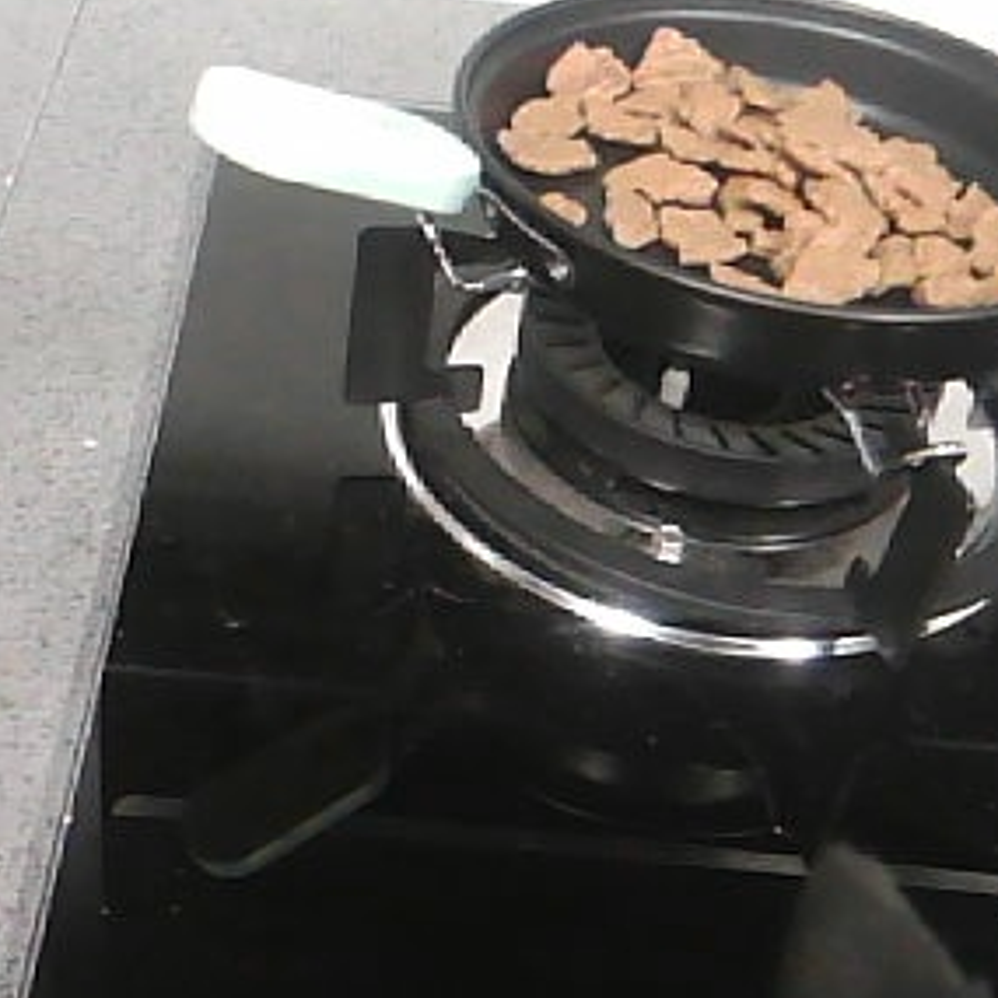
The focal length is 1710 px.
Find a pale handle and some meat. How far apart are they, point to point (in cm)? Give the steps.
Pale handle: at (288, 131), depth ≈ 32.8 cm
Meat: at (772, 187), depth ≈ 42.5 cm
Offset in the image plane ≈ 11.5 cm
Depth offset = 42.5 − 32.8 = 9.7 cm
Distance = √(offset in the image plane² + depth offset²) = √(11.5² + 9.7²) = 15.0 cm
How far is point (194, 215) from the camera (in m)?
0.541
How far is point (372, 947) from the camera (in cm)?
34.2
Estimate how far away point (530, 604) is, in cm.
41.8
